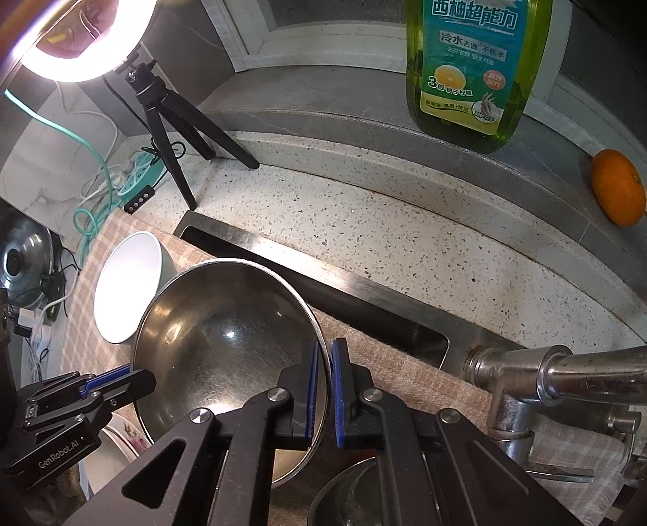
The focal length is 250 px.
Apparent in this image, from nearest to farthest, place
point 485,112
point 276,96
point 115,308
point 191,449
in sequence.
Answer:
point 191,449, point 485,112, point 115,308, point 276,96

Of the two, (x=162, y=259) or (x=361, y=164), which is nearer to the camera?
(x=162, y=259)

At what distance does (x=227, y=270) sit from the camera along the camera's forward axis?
15.1cm

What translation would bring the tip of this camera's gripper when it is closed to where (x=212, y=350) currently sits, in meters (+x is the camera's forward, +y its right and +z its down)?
(0.032, -0.082, 0.013)

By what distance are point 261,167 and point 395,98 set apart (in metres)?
0.191

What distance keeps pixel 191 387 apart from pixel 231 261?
9.9cm

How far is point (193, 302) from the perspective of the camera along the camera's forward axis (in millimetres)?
163

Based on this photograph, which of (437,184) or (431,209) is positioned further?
(431,209)

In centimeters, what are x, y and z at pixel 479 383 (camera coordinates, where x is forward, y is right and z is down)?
(16.1, 12.5, 8.3)

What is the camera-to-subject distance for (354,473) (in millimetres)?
108

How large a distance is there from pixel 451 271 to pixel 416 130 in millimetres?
133

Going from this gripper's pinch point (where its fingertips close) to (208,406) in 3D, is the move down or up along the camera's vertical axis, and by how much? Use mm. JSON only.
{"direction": "down", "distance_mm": 50}

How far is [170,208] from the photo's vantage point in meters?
0.317

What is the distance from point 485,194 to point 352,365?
0.192 metres

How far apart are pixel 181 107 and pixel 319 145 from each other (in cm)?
15.8

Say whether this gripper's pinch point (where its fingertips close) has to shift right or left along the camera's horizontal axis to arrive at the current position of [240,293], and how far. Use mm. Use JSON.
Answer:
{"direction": "left", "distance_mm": 57}

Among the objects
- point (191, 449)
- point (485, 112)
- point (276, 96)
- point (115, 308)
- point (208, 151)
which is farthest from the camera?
point (208, 151)

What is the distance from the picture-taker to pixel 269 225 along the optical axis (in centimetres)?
26.8

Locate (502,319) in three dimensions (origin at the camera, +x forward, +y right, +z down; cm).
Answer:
(19.2, 17.0, 3.7)

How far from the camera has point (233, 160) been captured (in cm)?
31.7

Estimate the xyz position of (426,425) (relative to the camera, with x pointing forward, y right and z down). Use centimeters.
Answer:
(6.7, 3.3, 4.7)

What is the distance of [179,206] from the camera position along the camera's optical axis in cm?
31.4

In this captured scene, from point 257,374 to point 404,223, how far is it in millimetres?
194

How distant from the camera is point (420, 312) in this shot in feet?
0.684

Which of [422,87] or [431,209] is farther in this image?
[431,209]

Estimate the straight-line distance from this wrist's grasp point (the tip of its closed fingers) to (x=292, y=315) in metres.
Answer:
0.031

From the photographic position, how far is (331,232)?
9.87 inches
